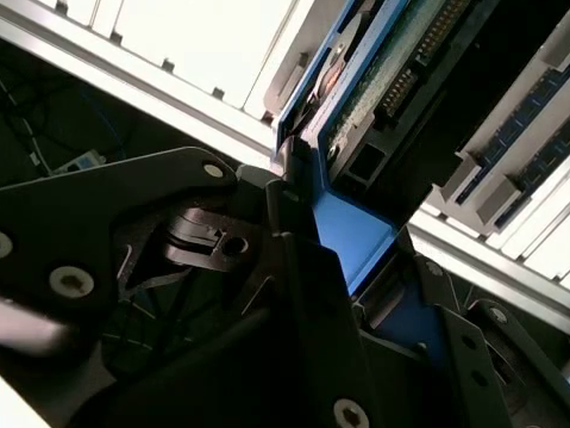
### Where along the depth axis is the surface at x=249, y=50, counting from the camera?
I'd say 330 mm.

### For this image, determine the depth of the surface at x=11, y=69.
It's about 1199 mm away.

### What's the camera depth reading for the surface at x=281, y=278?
Somewhere near 89 mm.

